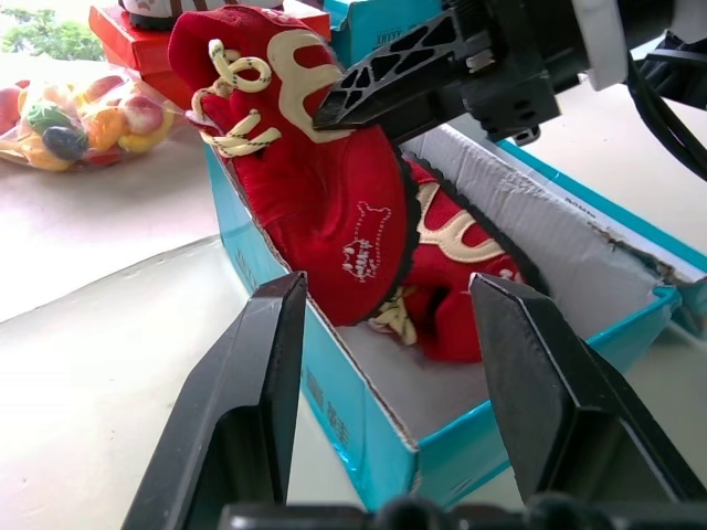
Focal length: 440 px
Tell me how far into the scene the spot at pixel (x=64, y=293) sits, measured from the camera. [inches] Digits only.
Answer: 9.6
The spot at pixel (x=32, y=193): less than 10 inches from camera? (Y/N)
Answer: N
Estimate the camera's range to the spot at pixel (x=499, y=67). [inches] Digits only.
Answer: 5.4
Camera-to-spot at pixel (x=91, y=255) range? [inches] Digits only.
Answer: 10.5
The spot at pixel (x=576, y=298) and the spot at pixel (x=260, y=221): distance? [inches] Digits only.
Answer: 5.9
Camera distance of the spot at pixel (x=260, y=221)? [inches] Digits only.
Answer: 6.9
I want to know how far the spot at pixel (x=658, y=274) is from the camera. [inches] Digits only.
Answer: 6.7
